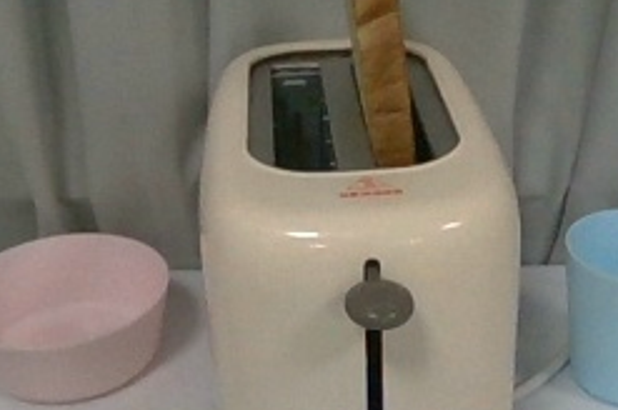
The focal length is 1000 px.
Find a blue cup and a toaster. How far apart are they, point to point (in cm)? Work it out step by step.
Blue cup: at (616, 333), depth: about 49.0 cm
Toaster: at (361, 283), depth: about 35.5 cm
Gap across the image: about 13.3 cm
Depth gap = 49.0 - 35.5 = 13.5 cm
Straight-line distance = sqrt(gap across the image^2 + depth gap^2) = sqrt(13.3^2 + 13.5^2) = 19.0 cm
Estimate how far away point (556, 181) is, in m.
0.589
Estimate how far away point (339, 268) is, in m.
0.364
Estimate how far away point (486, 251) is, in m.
0.375
